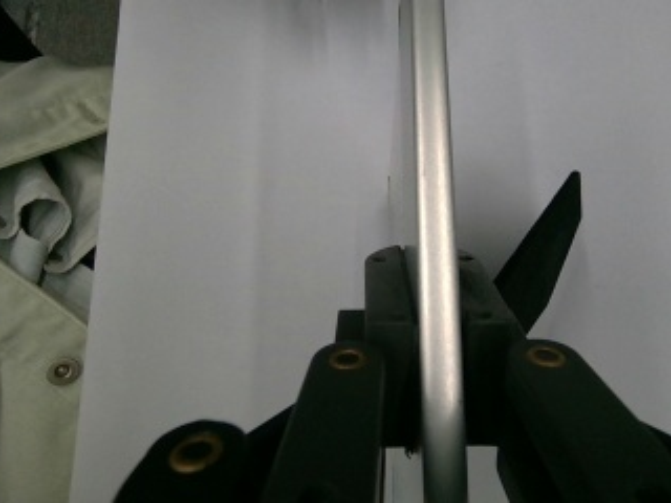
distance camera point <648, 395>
Somewhere near 20.6 centimeters.
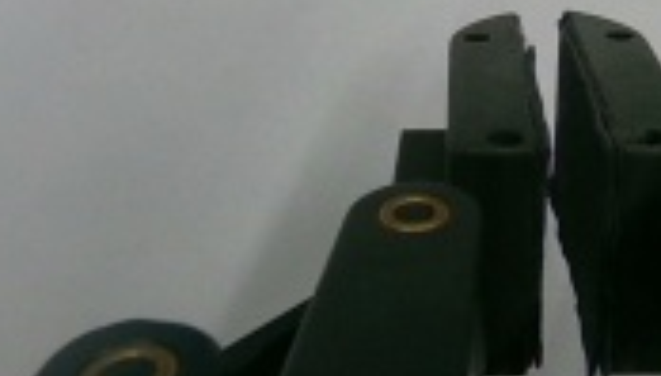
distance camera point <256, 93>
Somewhere near 13.3 centimeters.
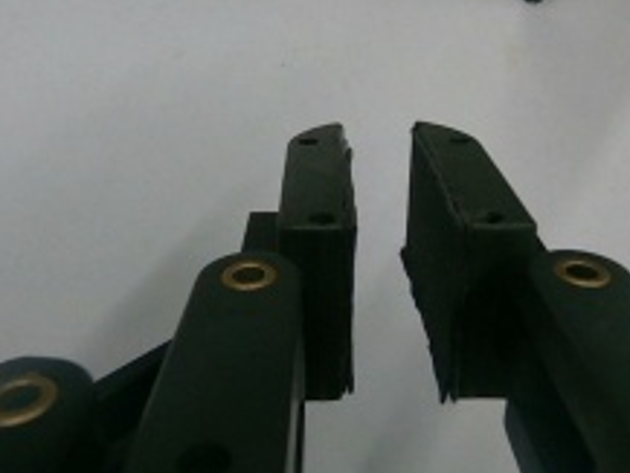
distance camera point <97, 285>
Somewhere near 12.5 centimeters.
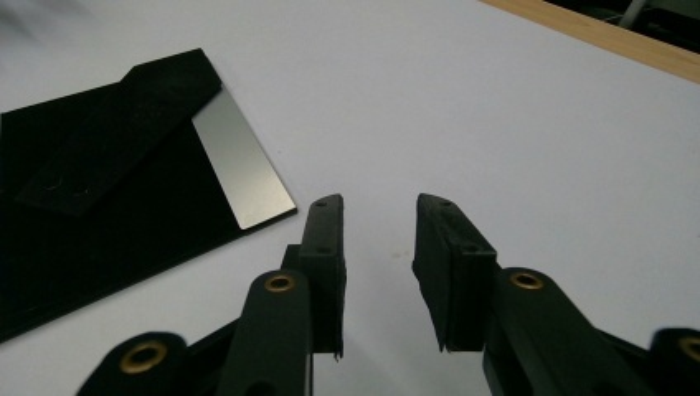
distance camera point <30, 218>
Somewhere near 17.5 centimeters.
